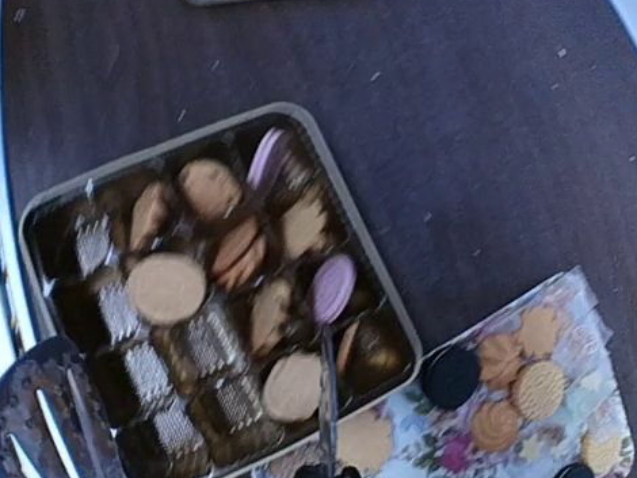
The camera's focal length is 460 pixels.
1. Say the depth of the surface at (469, 109).
The depth is 0.370 m.
2. Let me know how far beyond the surface at (61, 283) the surface at (628, 397) sits along the viewing direction.
Approximately 0.129 m.
3. camera distance: the surface at (377, 271) less than the surface at (533, 375)? (Y/N)
Y
4. Is the surface at (557, 286) farther from the camera than the surface at (316, 214), or is it the other way around?
The surface at (557, 286) lies farther out.
